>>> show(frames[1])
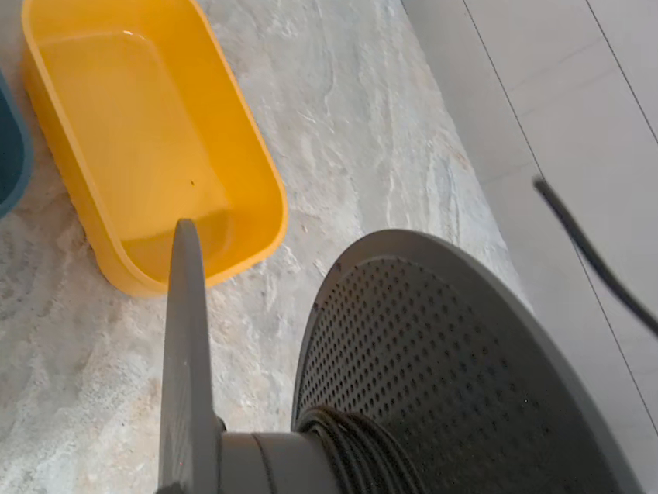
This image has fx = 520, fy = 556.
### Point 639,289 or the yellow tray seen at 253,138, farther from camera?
Point 639,289

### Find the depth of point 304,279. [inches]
20 in

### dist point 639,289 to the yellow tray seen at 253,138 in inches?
22 in

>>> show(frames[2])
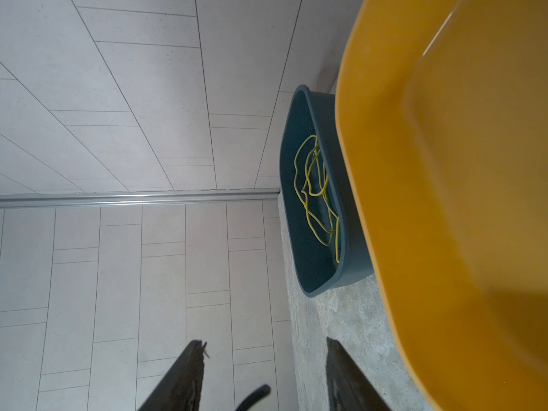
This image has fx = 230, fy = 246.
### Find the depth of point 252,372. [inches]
25 in

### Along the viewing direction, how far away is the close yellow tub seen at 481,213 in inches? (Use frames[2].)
6 in

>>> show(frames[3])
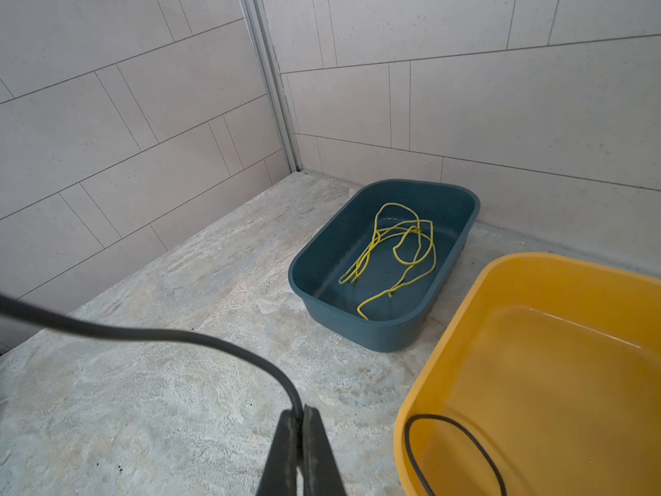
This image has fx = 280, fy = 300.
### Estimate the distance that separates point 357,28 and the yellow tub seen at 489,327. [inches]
17 in

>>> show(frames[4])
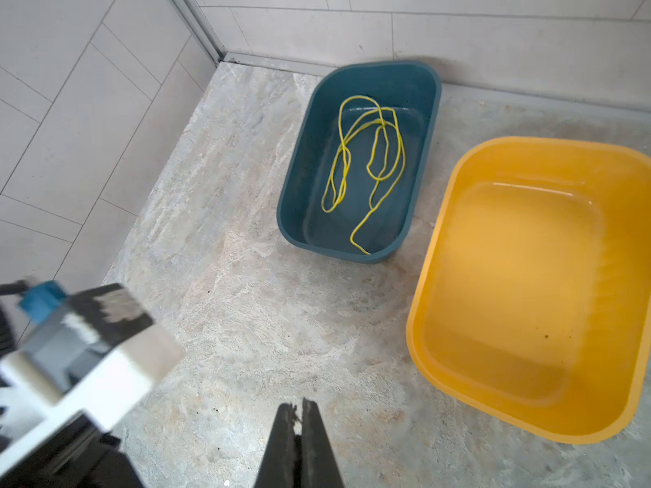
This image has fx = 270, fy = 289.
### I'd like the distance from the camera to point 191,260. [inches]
18 in

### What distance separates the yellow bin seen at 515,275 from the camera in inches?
13 in

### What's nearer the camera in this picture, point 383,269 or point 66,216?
Point 383,269

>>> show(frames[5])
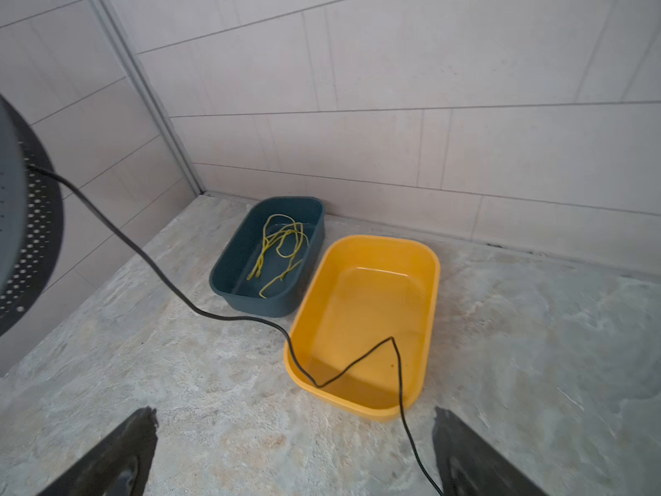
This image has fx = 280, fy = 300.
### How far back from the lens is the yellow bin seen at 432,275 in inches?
16 in

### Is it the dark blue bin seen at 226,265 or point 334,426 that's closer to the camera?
Point 334,426

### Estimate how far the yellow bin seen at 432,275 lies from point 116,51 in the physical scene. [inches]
31 in

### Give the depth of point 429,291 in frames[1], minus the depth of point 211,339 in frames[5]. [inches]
-12 in

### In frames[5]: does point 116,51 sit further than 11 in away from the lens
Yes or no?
Yes

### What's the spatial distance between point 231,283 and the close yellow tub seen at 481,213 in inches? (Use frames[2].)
26 in

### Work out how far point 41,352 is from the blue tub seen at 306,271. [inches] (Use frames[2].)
30 in

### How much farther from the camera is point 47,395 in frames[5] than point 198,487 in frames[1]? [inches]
13 in

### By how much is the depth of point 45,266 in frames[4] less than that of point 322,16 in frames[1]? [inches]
7 in

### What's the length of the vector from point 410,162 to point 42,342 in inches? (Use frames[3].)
27 in

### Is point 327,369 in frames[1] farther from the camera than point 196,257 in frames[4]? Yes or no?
No

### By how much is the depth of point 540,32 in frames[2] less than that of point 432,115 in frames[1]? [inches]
25 in

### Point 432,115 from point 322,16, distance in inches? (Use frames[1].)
8 in

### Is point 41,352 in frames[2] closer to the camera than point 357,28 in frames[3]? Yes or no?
No

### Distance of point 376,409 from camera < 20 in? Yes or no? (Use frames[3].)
Yes

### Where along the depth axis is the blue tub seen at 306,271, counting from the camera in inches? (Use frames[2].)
13 in

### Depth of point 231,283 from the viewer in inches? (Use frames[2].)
28 in

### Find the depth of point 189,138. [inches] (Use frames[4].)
21 in

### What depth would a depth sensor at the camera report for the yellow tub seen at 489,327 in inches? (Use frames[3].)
12 in

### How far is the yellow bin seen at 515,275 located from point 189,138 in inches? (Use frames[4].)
23 in

